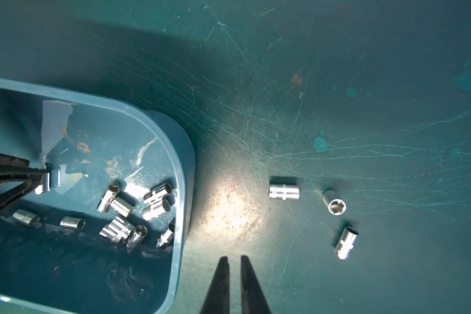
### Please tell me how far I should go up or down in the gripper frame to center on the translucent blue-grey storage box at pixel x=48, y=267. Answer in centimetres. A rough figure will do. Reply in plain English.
For the arm to point straight at the translucent blue-grey storage box at pixel x=48, y=267, its up/down shift in the end effector's frame is 8 cm down.

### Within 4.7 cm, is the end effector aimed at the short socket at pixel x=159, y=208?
no

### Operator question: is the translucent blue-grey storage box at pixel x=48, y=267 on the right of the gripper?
no

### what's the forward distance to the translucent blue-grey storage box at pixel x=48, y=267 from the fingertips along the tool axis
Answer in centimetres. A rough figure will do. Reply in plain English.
In the pointing direction, the distance still to close between the jaws and the translucent blue-grey storage box at pixel x=48, y=267 is 7 cm.

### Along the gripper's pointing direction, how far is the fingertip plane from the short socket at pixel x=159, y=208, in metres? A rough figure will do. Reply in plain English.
The short socket at pixel x=159, y=208 lies ahead of the gripper tips, along the gripper axis, by 0.09 m.

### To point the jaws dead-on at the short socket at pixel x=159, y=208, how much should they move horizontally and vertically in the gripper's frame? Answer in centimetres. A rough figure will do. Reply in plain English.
To center the short socket at pixel x=159, y=208 on the tool axis, the gripper moves 7 cm left and 4 cm down.

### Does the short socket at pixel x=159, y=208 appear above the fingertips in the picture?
Yes.

